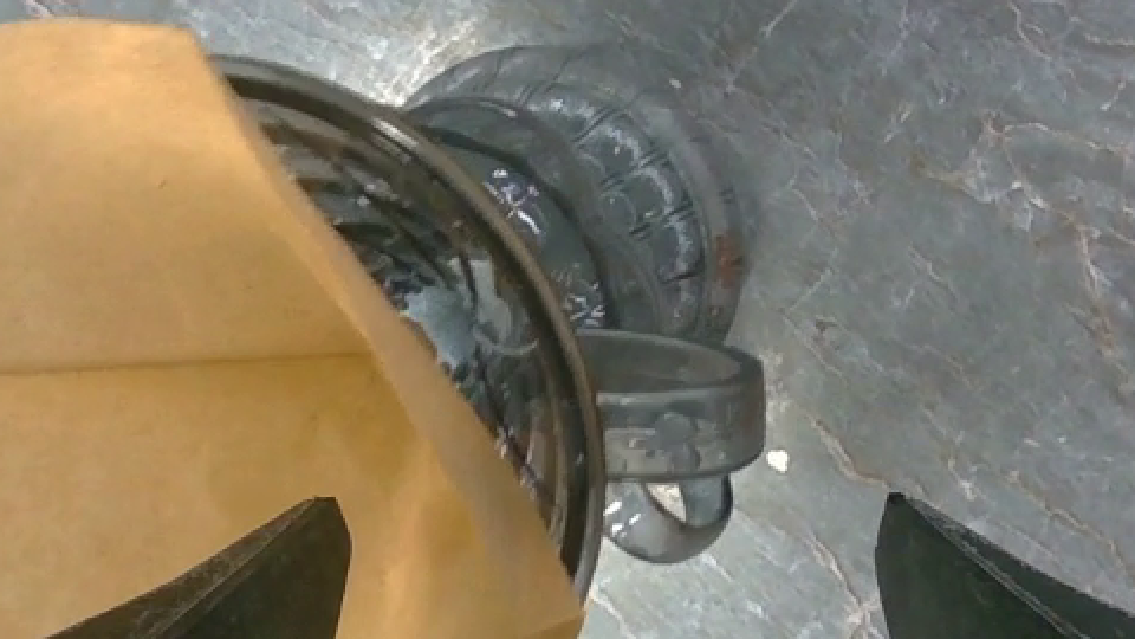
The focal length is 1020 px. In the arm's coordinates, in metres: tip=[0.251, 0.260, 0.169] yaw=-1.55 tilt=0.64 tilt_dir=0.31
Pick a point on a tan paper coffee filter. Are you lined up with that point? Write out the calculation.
Tan paper coffee filter: at (79, 356)
Going straight down, the gripper lands at: (608, 525)
Gap right in the picture ≈ -0.079 m
Gap up in the picture ≈ 0.024 m
Picture right, in the arm's axes = (cos(yaw), sin(yaw)) = (cos(-1.55), sin(-1.55)) = (0.021, -1.000)
Picture up, in the arm's axes = (-sin(yaw), cos(yaw)) = (1.000, 0.021)
Move = gap right * picture right + gap up * picture up = -0.079 * (0.021, -1.000) + 0.024 * (1.000, 0.021) = (0.022, 0.080) m
New position = tip + move = (0.251, 0.260) + (0.022, 0.080) = (0.273, 0.340) m
Distance to move = sqrt(0.022^2 + 0.080^2) = 0.083 m
Lined up (within 0.02 m)? 0.083 >= 0.02, so no
